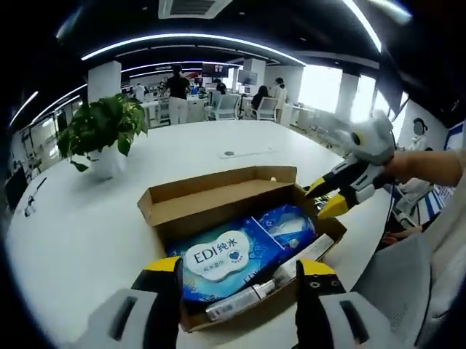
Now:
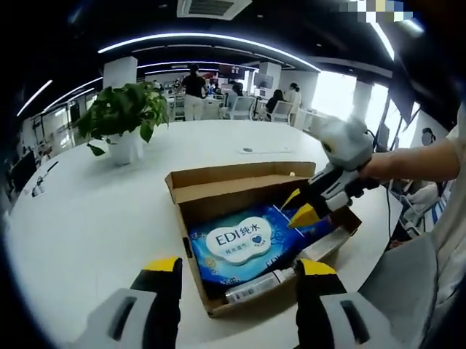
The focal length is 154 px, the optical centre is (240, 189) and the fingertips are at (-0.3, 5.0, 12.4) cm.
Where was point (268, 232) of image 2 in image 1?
[246, 246]
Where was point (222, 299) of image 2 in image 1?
[203, 314]
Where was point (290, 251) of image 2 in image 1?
[269, 266]
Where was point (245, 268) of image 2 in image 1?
[223, 285]
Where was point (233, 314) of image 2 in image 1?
[212, 329]
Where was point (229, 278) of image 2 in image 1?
[209, 295]
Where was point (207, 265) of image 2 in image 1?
[186, 283]
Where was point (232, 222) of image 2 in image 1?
[209, 238]
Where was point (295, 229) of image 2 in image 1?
[275, 241]
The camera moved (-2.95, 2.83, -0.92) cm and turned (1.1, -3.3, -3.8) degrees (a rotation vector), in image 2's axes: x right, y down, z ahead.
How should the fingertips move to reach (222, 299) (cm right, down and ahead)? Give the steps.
Same point in image 1: (203, 314)
Lens distortion: too large to triangulate
Estimated depth ≈ 16.9 cm
Right of the camera ≈ -2.4 cm
Down from the camera ≈ 14.8 cm
Offset = (right, down, depth) - fingertips = (-2.4, 14.8, 16.9) - (-0.3, 5.0, 12.4) = (-2.1, 9.8, 4.5) cm
Between the fingers? no
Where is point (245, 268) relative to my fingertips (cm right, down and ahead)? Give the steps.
Same point in image 1: (223, 285)
Lens distortion: too large to triangulate
Estimated depth ≈ 19.9 cm
Right of the camera ≈ 0.7 cm
Down from the camera ≈ 11.2 cm
Offset = (right, down, depth) - fingertips = (0.7, 11.2, 19.9) - (-0.3, 5.0, 12.4) = (1.0, 6.2, 7.5) cm
Between the fingers? no
